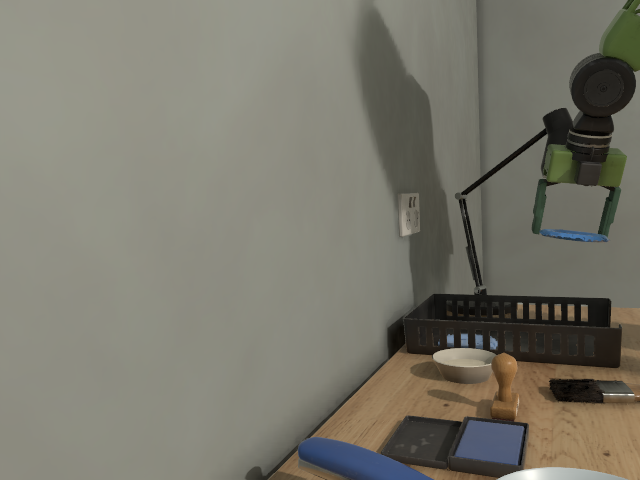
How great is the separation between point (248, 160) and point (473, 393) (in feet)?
1.521

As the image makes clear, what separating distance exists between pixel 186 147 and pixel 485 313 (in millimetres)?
961

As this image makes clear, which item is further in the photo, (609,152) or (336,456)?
(609,152)

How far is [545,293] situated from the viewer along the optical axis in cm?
215.6

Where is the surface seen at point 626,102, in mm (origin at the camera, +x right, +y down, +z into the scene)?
(448, -201, 817)

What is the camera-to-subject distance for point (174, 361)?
0.471 meters

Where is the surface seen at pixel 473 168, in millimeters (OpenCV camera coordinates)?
(562, -262, 2044)

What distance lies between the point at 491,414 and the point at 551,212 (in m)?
1.612

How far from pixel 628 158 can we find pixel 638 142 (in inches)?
2.47

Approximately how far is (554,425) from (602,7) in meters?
1.845

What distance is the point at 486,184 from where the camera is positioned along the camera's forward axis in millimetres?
2208

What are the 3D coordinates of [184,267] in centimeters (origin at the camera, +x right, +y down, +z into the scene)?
(-11.8, 2.4, 48.5)

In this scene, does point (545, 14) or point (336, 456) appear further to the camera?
point (545, 14)

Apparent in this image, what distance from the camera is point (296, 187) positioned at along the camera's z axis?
0.690 m

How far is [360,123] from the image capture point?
35.84 inches

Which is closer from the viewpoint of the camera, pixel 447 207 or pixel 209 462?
pixel 209 462

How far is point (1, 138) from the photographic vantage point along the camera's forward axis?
0.328 m

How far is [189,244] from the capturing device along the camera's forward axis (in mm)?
491

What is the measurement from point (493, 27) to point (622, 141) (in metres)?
0.641

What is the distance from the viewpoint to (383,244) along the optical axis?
101.8 centimetres

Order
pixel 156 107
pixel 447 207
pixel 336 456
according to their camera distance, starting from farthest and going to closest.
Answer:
pixel 447 207 → pixel 336 456 → pixel 156 107

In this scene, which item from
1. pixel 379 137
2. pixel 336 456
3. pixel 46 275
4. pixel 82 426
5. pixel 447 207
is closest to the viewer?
pixel 46 275

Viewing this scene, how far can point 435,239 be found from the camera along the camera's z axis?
142.8 centimetres
